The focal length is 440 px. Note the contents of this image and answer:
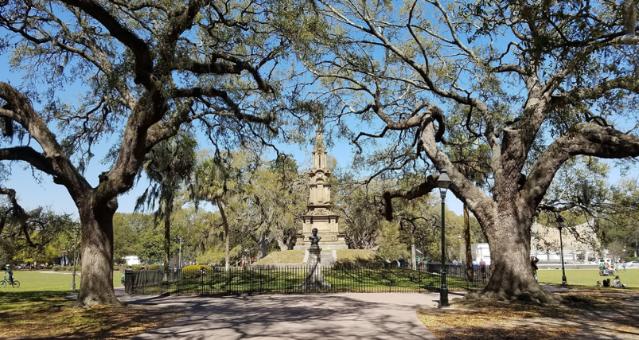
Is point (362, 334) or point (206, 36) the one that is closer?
point (362, 334)

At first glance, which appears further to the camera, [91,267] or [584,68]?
[91,267]

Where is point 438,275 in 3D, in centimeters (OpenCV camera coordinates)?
(741, 662, 2727)

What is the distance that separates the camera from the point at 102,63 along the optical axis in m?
15.5

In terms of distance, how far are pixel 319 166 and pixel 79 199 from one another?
26601mm

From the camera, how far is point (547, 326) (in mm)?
10258

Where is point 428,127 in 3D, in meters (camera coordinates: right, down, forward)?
(4.35, -1.68, 17.41)

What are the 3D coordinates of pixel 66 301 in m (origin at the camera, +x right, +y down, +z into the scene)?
(-9.57, 4.97, 16.50)

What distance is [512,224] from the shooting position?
580 inches

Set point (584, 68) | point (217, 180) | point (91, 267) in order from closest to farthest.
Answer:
point (584, 68)
point (91, 267)
point (217, 180)

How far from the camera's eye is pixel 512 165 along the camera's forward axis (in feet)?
49.8

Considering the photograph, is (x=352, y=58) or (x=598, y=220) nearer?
(x=352, y=58)

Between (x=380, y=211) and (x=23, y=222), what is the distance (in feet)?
50.5

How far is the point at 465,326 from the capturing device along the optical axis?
34.3 feet

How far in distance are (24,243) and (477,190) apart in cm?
4216

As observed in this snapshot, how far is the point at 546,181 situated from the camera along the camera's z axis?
1470 centimetres

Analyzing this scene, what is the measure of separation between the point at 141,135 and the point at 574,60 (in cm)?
1222

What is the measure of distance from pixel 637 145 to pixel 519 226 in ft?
13.6

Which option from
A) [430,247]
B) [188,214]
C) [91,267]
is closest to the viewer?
[91,267]

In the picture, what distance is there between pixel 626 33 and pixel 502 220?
845 centimetres

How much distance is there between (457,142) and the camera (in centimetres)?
2195

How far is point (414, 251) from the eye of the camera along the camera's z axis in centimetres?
4906

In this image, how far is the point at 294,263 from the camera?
3175 centimetres
